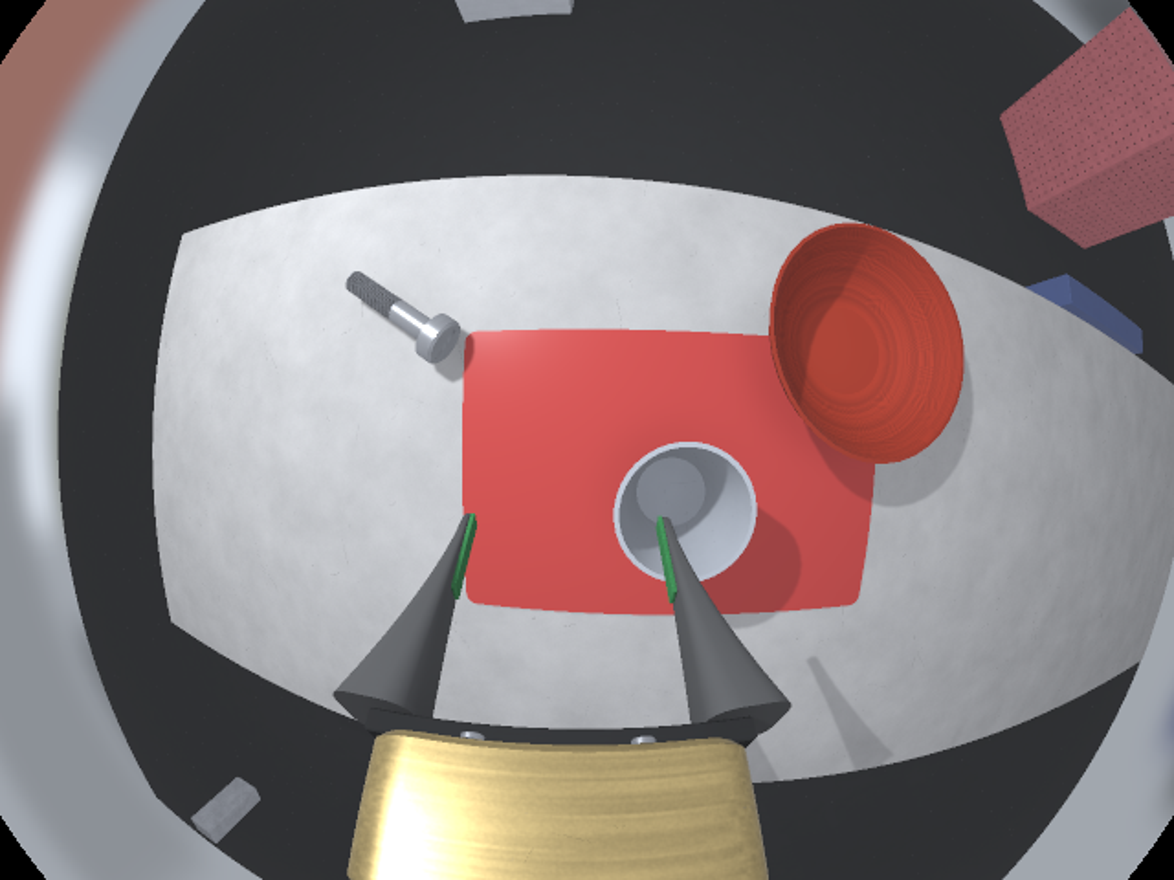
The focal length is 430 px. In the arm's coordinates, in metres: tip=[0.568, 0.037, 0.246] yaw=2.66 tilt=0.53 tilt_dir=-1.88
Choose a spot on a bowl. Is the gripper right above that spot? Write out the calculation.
Bowl: at (866, 343)
Where the gripper would land: (597, 466)
Error right in the picture: about 0.220 m
Error up in the picture: about 0.103 m
Picture right, in the arm's axes = (cos(yaw), sin(yaw)) = (cos(2.66), sin(2.66)) = (-0.886, 0.463)
Picture up, in the arm's axes = (-sin(yaw), cos(yaw)) = (-0.463, -0.886)
Move = error right * picture right + error up * picture up = 0.220 * (-0.886, 0.463) + 0.103 * (-0.463, -0.886) = (-0.243, 0.011) m
New position = tip + move = (0.568, 0.037) + (-0.243, 0.011) = (0.325, 0.048) m
Length of the move = sqrt((-0.243)^2 + 0.011^2) = 0.243 m
Lined up (within 0.02 m)? 0.243 >= 0.02, so no
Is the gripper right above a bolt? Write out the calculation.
Bolt: at (430, 332)
Where the gripper would land: (597, 466)
Error right in the picture: about -0.120 m
Error up in the picture: about 0.096 m
Picture right, in the arm's axes = (cos(yaw), sin(yaw)) = (cos(2.66), sin(2.66)) = (-0.886, 0.463)
Picture up, in the arm's axes = (-sin(yaw), cos(yaw)) = (-0.463, -0.886)
Move = error right * picture right + error up * picture up = -0.120 * (-0.886, 0.463) + 0.096 * (-0.463, -0.886) = (0.062, -0.141) m
New position = tip + move = (0.568, 0.037) + (0.062, -0.141) = (0.630, -0.104) m
Length of the move = sqrt(0.062^2 + (-0.141)^2) = 0.154 m
Lined up (within 0.02 m)? 0.154 >= 0.02, so no
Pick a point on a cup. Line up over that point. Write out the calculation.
Cup: at (692, 506)
Where the gripper would land: (597, 466)
Error right in the picture: about 0.072 m
Error up in the picture: about -0.029 m
Picture right, in the arm's axes = (cos(yaw), sin(yaw)) = (cos(2.66), sin(2.66)) = (-0.886, 0.463)
Picture up, in the arm's axes = (-sin(yaw), cos(yaw)) = (-0.463, -0.886)
Move = error right * picture right + error up * picture up = 0.072 * (-0.886, 0.463) + (-0.029) * (-0.463, -0.886) = (-0.050, 0.059) m
New position = tip + move = (0.568, 0.037) + (-0.050, 0.059) = (0.518, 0.096) m
Length of the move = sqrt((-0.050)^2 + 0.059^2) = 0.077 m
Lined up already (within 0.02 m)? 0.077 >= 0.02, so no
